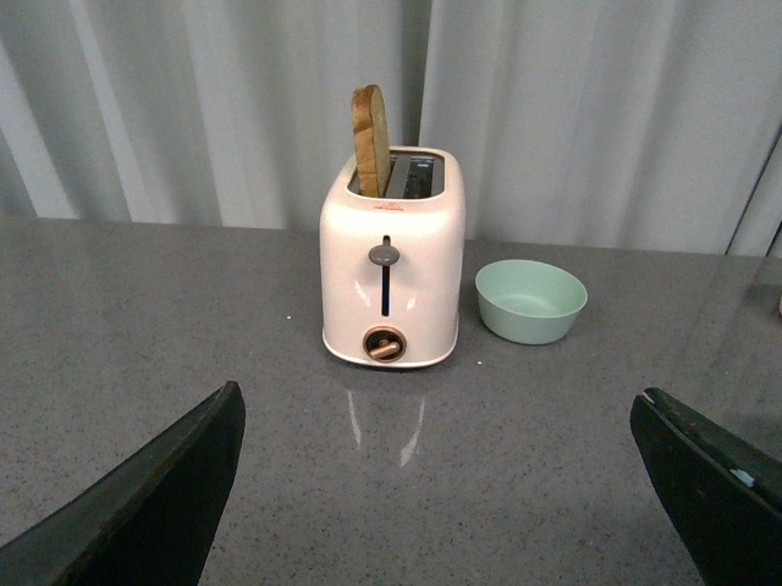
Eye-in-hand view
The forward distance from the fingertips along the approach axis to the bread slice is 36 centimeters.
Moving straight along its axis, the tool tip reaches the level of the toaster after 27 centimeters.
